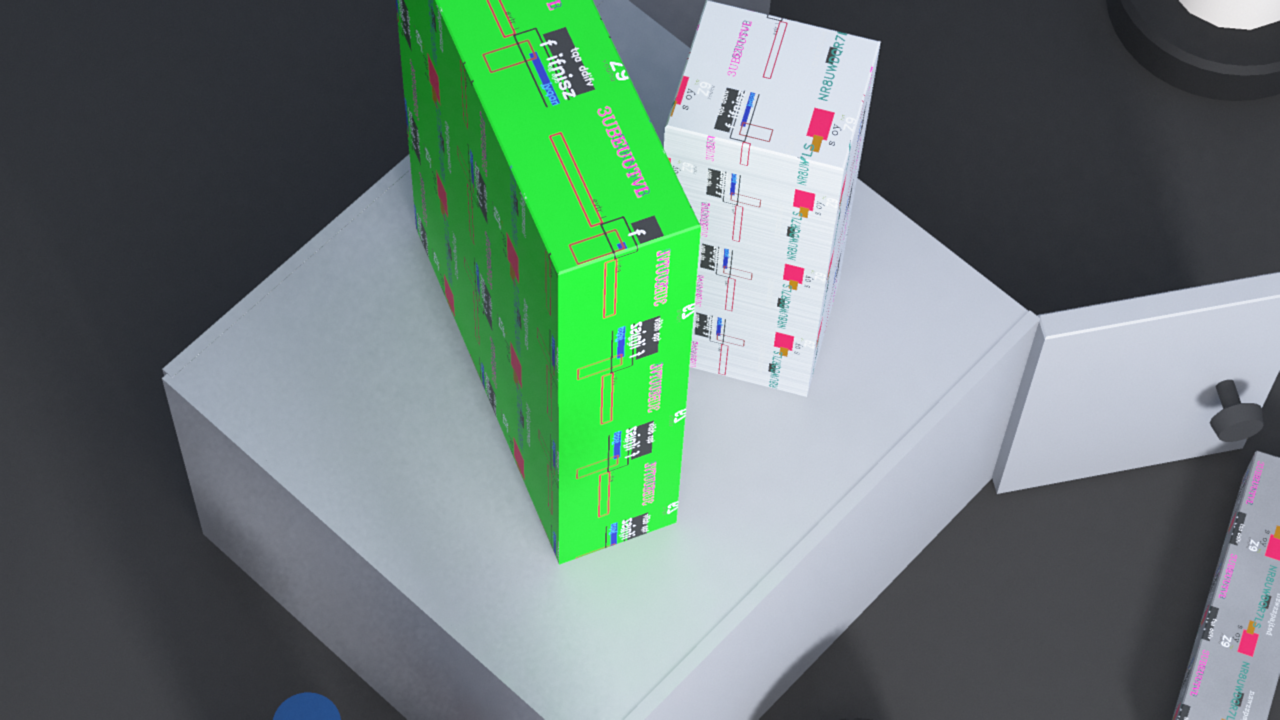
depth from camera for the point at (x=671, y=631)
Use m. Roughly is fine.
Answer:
The z-distance from the camera to the point at (x=671, y=631) is 1.3 m.
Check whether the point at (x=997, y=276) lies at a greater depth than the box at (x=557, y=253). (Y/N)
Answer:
Y
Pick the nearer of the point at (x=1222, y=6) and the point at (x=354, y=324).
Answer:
The point at (x=1222, y=6) and the point at (x=354, y=324) differ in depth, and the closer of them is the point at (x=354, y=324).
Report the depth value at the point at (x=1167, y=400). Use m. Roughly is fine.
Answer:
From the look of it, the point at (x=1167, y=400) is 1.5 m from the camera.
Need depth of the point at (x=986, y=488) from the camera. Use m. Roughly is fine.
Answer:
The distance from the camera to the point at (x=986, y=488) is 1.6 m.
